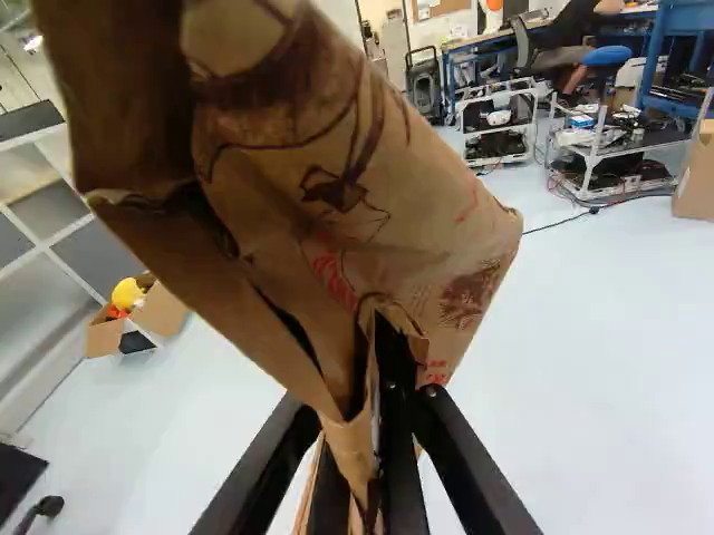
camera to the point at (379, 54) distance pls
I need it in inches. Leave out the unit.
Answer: 236.8
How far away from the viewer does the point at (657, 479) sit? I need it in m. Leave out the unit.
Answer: 0.654
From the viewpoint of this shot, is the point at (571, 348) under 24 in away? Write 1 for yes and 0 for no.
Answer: 0
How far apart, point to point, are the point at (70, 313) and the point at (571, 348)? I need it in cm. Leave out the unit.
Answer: 264.2
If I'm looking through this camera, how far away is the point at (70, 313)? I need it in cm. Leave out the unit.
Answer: 158.8
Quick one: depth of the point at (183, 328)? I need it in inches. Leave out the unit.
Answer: 63.7
